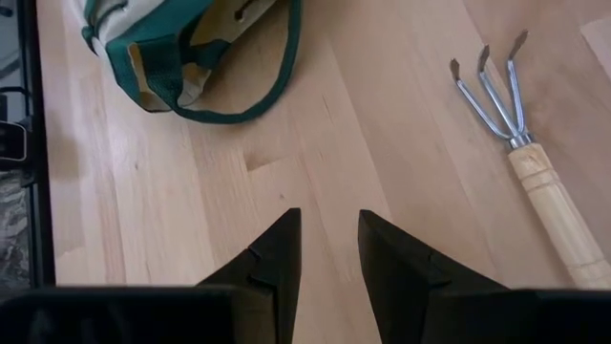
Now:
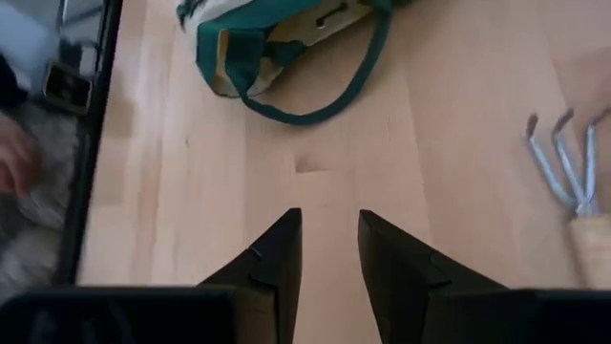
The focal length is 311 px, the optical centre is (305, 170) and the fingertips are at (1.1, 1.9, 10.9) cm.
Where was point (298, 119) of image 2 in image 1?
[238, 118]
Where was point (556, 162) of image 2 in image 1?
[487, 102]
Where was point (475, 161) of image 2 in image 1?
[413, 118]
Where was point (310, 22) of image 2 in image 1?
[229, 17]
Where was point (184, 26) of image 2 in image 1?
[94, 49]
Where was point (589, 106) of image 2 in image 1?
[502, 40]
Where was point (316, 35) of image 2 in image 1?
[237, 30]
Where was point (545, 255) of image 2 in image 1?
[493, 193]
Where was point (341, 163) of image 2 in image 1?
[288, 152]
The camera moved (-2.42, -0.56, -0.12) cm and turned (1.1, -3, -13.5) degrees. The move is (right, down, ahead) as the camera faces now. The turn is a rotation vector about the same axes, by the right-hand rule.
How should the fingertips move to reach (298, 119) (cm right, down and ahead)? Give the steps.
In image 1: (238, 118)
Lens distortion: small
Corrected for the turn = (238, 118) rotated by (-1.1, 3, 13.5) degrees = (268, 112)
Shift in x = 268 - 298 = -30 px
Pixels from centre = 268 - 305 = -37 px
Depth = (focal length · move right - pixels from centre · move ahead) / shift = (311 · (-2.42) - (-37) · (-0.12)) / (-30) = (-752.62 - 4.44) / (-30) = -757.06 / (-30) = 25.2 cm
Right of the camera = (x - centre x) · depth / focal length = (298 - 305) · 25.2 / 311 = -0.6 cm
Down from the camera = (y - centre y) · depth / focal length = (119 - 170) · 25.2 / 311 = -4.1 cm
Offset = (right, down, depth) - fingertips = (-0.6, -4.1, 25.2) - (1.1, 1.9, 10.9) = (-1.7, -6.0, 14.3) cm
Is that point where the fingertips would close? no
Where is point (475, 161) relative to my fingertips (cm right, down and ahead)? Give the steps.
In image 1: (413, 118)
Lens distortion: small
Corrected for the turn = (413, 118) rotated by (-1.1, 3, 13.5) degrees = (440, 152)
Shift in x = 440 - 475 = -35 px
Pixels from centre = 440 - 305 = 135 px
Depth = (focal length · move right - pixels from centre · move ahead) / shift = (311 · (-2.42) - 135 · (-0.12)) / (-35) = (-752.62 - (-16.2)) / (-35) = -736.42 / (-35) = 21.0 cm
Right of the camera ≈ 11.6 cm
Down from the camera ≈ -0.6 cm
Offset = (right, down, depth) - fingertips = (11.6, -0.6, 21.0) - (1.1, 1.9, 10.9) = (10.5, -2.5, 10.1) cm
Is that point where the fingertips would close? no
